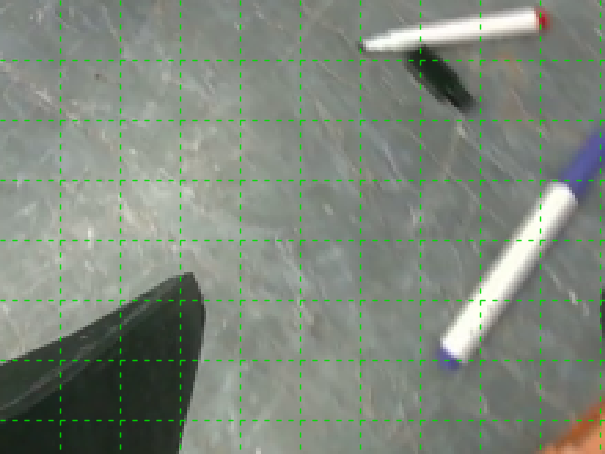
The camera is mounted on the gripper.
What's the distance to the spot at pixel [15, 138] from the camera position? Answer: 0.342 m
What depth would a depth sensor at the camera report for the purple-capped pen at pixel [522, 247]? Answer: 0.299 m
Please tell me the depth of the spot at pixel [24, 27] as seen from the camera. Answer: 0.348 m
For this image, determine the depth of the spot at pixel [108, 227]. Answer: 0.332 m
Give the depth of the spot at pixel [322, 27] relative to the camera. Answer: 0.329 m
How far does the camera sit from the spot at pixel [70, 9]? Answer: 0.346 m
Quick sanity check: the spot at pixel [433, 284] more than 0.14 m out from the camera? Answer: Yep
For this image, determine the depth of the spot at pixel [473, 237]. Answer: 0.309 m
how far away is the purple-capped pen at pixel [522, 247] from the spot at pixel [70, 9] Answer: 0.233 m
